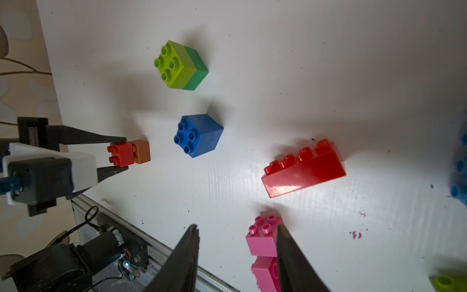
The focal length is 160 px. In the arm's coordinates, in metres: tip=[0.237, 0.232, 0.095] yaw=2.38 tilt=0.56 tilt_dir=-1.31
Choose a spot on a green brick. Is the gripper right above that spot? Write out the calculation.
Green brick: at (174, 64)
Spot straight below the gripper: (269, 193)
Error right in the picture ~ -0.097 m
Error up in the picture ~ 0.109 m
Picture right, in the arm's axes = (cos(yaw), sin(yaw)) = (cos(2.38), sin(2.38)) = (-0.724, 0.690)
Picture up, in the arm's axes = (-sin(yaw), cos(yaw)) = (-0.690, -0.724)
Move = error right * picture right + error up * picture up = -0.097 * (-0.724, 0.690) + 0.109 * (-0.690, -0.724) = (-0.005, -0.146) m
New position = tip + move = (0.237, 0.232) + (-0.005, -0.146) = (0.232, 0.086) m
Length of the move = sqrt((-0.005)**2 + (-0.146)**2) = 0.146 m
Lined up (within 0.02 m)? 0.146 >= 0.02, so no
